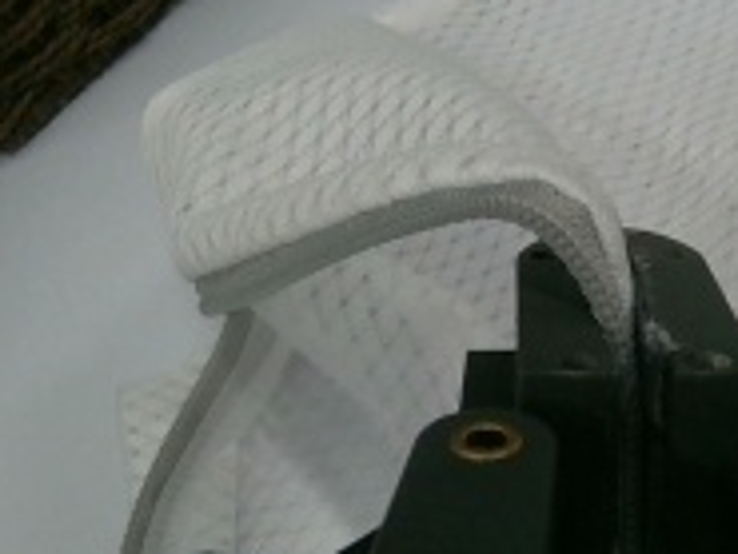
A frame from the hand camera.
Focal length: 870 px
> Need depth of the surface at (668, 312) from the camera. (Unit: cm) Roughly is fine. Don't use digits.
Eight centimetres
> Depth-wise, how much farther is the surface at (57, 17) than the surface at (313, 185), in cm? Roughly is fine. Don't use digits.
Nineteen centimetres
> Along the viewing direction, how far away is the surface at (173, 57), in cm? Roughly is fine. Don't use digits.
Thirty-one centimetres
